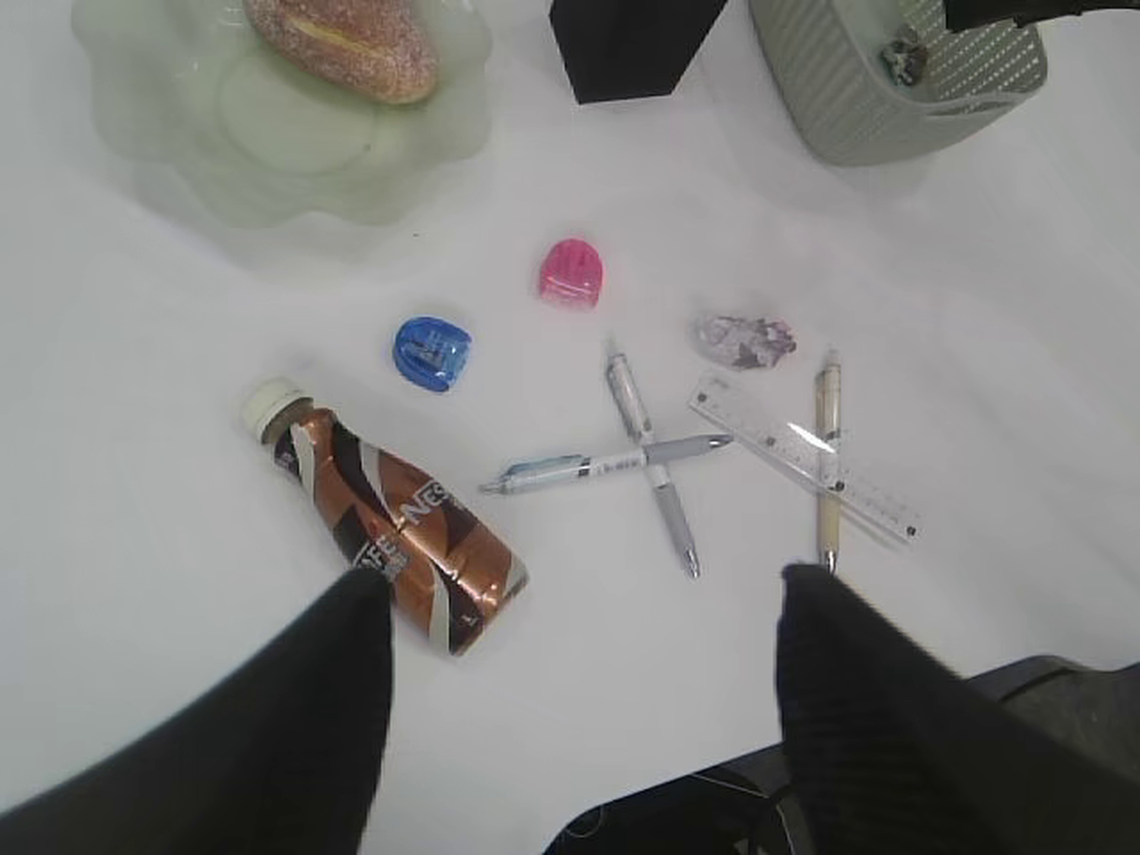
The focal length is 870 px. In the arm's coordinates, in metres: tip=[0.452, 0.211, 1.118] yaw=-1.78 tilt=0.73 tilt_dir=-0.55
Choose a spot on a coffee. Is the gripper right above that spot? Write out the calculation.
Coffee: at (392, 526)
Going straight down, the gripper lands at: (377, 663)
Error right in the picture ~ -0.003 m
Error up in the picture ~ 0.061 m
Picture right, in the arm's axes = (cos(yaw), sin(yaw)) = (cos(-1.78), sin(-1.78)) = (-0.208, -0.978)
Picture up, in the arm's axes = (-sin(yaw), cos(yaw)) = (0.978, -0.208)
Move = error right * picture right + error up * picture up = -0.003 * (-0.208, -0.978) + 0.061 * (0.978, -0.208) = (0.060, -0.010) m
Target = tip + move = (0.452, 0.211) + (0.060, -0.010) = (0.512, 0.201) m
Distance to move = sqrt(0.060**2 + (-0.010)**2) = 0.061 m
Lined up (within 0.02 m)? 0.061 >= 0.02, so no
